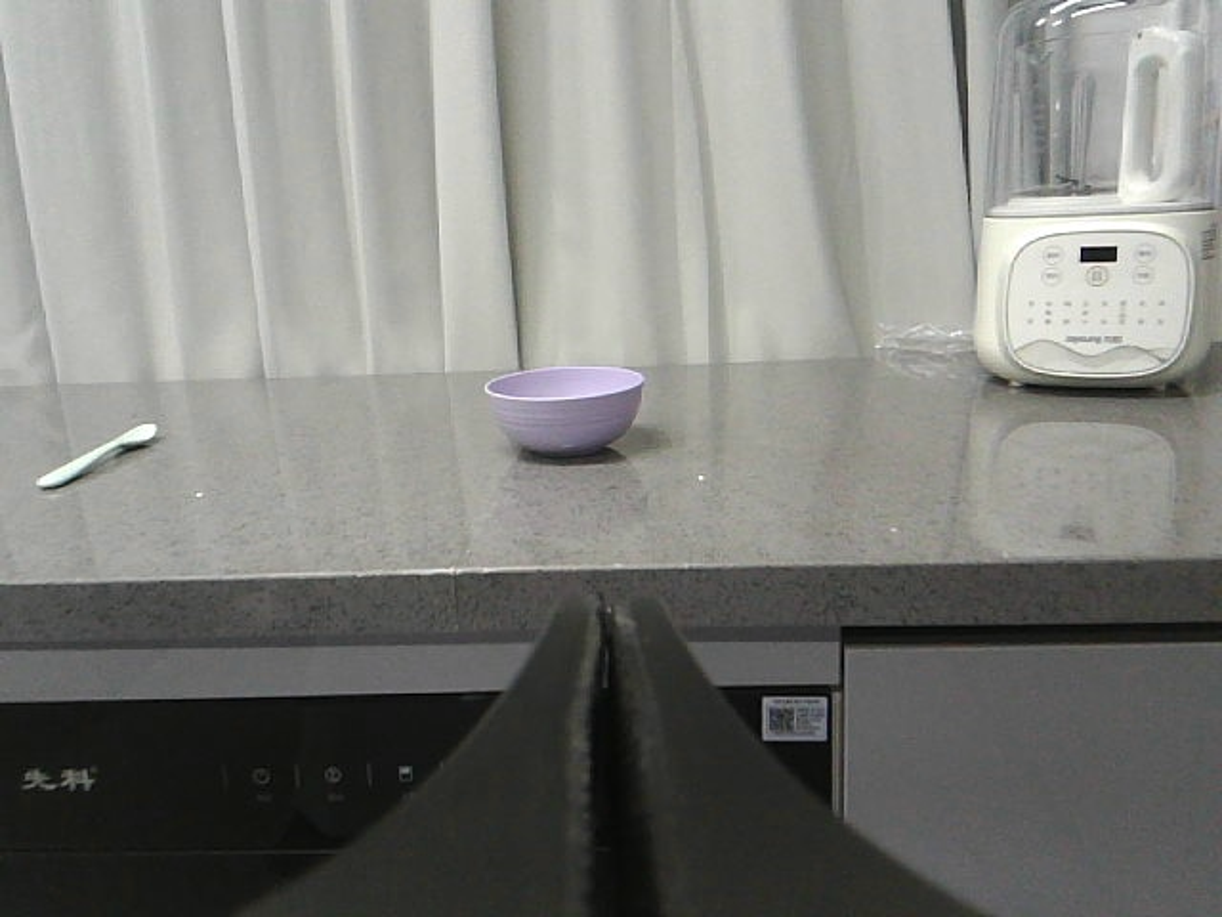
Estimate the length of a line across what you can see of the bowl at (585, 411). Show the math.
Physical size: about 11.5 cm
Endpoints: (493, 411), (636, 411)
Size in the image = 636 - 493 = 143 px
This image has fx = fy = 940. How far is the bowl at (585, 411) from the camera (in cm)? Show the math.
Distance from the camera = focal length * physical size / size in the image = 940 * 11.5 / 143 = 75.6 cm
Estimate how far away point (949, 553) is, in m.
0.55
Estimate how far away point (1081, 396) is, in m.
0.89
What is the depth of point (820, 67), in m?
1.10
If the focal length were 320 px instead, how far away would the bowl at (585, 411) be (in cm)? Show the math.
Distance from the camera = focal length * physical size / size in the image = 320 * 11.5 / 143 = 25.7 cm
